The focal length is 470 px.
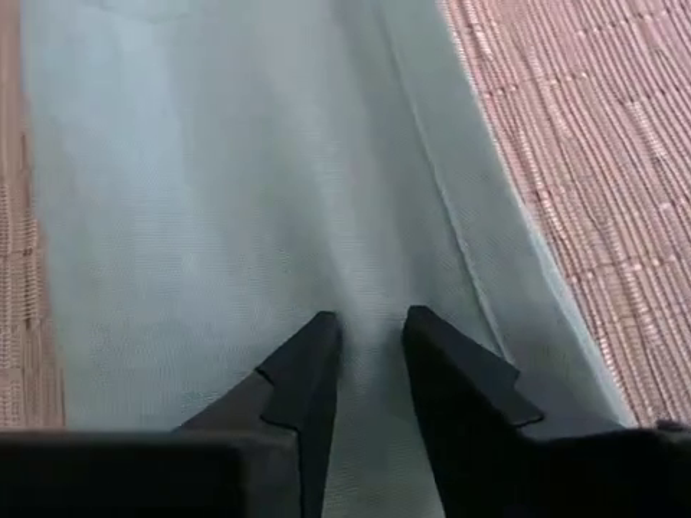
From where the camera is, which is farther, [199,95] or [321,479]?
[199,95]

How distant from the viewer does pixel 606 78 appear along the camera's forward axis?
12.7cm

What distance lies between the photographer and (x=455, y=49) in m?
0.132

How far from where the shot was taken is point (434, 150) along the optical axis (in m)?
0.124

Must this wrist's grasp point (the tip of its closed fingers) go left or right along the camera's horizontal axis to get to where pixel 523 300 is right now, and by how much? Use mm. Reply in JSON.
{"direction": "right", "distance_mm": 32}

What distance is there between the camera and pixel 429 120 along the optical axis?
0.127m

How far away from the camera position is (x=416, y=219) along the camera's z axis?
119mm

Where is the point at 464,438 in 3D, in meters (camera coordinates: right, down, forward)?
(0.018, 0.028, 0.071)

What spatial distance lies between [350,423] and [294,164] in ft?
0.219

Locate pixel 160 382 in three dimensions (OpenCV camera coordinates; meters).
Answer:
(-0.044, 0.029, 0.111)

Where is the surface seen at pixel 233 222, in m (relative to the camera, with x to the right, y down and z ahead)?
(-0.029, -0.010, 0.121)

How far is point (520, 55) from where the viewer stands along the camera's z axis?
13.1 centimetres

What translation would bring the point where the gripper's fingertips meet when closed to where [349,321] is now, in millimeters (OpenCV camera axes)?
(-9, -4, 2)

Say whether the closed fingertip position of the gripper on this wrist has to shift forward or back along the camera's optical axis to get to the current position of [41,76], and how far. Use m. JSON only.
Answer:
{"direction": "forward", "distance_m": 0.028}

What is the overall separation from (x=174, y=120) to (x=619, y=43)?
127 millimetres

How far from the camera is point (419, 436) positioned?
0.103m

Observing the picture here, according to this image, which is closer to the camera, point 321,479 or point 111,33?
point 321,479

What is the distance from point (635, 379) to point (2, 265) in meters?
0.160

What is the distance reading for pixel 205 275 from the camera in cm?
11.8

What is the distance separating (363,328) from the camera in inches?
4.35

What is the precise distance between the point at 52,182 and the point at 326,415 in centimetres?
10.1

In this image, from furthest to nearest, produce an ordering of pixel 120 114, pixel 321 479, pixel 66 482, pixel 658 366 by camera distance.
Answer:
1. pixel 120 114
2. pixel 658 366
3. pixel 321 479
4. pixel 66 482

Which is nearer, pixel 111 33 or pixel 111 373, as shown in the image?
pixel 111 373

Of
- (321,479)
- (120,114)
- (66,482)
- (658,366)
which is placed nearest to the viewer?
(66,482)

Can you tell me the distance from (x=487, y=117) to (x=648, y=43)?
0.167 ft

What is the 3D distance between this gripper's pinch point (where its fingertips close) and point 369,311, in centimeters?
0.8

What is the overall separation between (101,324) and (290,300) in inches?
1.88
